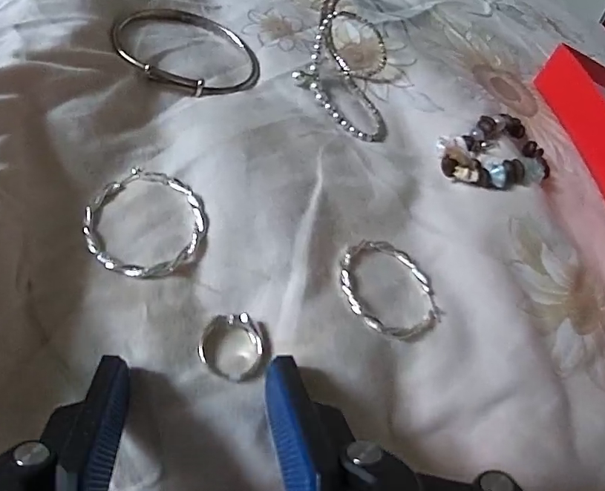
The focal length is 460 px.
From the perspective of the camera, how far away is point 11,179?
11.8 cm

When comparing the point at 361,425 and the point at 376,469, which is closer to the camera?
the point at 376,469

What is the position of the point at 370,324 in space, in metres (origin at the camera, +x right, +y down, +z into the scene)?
(0.023, 0.025, 0.147)

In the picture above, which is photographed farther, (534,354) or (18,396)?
(534,354)

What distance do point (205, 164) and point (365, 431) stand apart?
4.16 inches

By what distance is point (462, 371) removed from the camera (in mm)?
147

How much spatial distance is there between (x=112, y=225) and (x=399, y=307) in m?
0.10

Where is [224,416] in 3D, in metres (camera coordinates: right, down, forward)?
(-0.020, 0.047, 0.117)

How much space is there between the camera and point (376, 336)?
0.14 m

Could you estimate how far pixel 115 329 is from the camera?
12.0cm

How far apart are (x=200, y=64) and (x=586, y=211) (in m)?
0.23

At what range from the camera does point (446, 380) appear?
14.4 cm

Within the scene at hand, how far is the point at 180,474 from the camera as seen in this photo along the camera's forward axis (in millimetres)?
104

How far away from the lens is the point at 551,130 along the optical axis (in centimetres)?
26.5

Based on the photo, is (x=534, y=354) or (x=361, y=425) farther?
(x=534, y=354)

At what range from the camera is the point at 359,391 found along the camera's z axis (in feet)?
0.43

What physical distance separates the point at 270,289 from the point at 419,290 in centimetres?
5.7

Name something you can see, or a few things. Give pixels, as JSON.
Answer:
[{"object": "beaded bracelet", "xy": [493, 162]}, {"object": "plain bangle", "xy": [185, 61]}, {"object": "chain bracelet", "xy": [344, 76]}]
